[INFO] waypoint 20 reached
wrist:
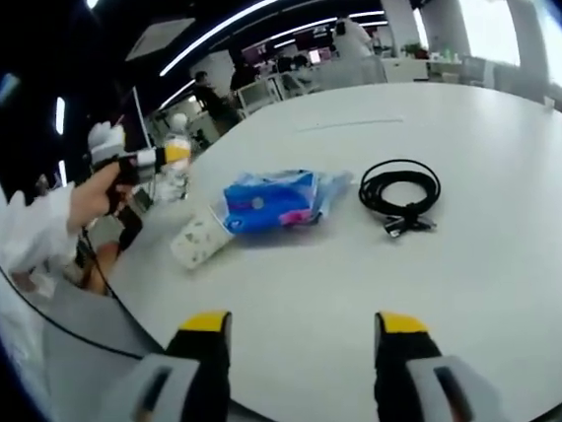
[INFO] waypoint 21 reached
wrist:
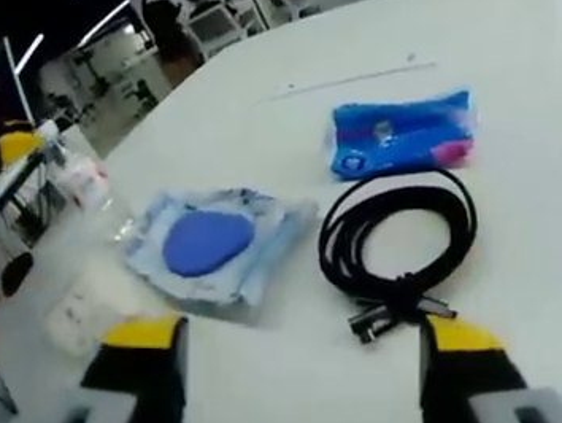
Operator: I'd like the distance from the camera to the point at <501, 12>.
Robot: 0.421 m.
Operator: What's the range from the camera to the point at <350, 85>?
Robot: 0.436 m.
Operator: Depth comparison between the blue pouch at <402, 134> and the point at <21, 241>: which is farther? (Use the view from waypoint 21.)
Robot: The point at <21, 241>.
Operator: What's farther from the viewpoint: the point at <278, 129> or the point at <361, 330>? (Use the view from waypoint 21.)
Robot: The point at <278, 129>.
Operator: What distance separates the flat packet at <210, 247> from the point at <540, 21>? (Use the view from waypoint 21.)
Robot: 0.581 m.
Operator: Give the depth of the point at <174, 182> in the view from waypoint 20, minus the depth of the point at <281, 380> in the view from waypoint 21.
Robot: 0.139 m.
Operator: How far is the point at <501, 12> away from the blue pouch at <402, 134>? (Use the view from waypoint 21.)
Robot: 0.424 m.
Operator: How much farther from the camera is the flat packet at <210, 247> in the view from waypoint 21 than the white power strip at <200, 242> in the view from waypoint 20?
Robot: 0.038 m.
